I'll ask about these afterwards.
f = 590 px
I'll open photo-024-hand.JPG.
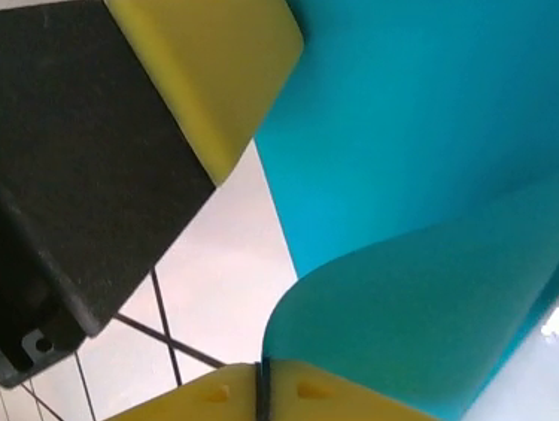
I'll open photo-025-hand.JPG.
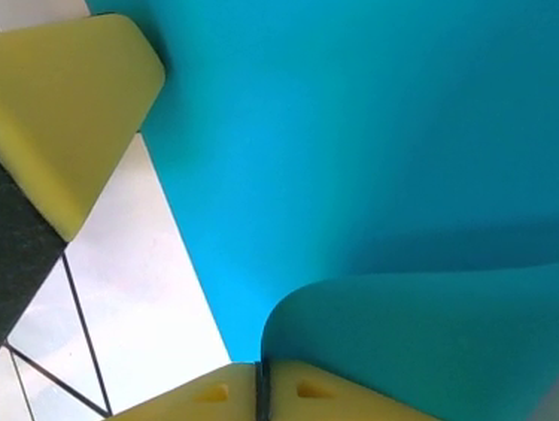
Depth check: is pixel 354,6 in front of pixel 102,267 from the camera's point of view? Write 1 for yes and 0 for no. 1
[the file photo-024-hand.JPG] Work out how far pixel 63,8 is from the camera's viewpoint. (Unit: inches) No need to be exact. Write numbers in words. Three inches.
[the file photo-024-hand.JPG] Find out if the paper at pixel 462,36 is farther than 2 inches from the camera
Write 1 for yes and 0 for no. 1
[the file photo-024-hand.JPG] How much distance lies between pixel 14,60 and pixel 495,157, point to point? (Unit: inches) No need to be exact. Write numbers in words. Three inches.
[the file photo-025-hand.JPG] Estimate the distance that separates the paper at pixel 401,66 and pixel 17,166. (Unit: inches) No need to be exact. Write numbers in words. Two inches.
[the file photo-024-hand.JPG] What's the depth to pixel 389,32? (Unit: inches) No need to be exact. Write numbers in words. Four inches.
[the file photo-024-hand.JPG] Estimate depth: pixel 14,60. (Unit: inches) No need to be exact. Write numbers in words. Three inches.
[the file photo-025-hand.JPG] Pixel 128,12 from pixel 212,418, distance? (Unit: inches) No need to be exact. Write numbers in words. Three inches.
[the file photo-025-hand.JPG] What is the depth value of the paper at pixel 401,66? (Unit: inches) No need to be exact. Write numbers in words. Three inches.
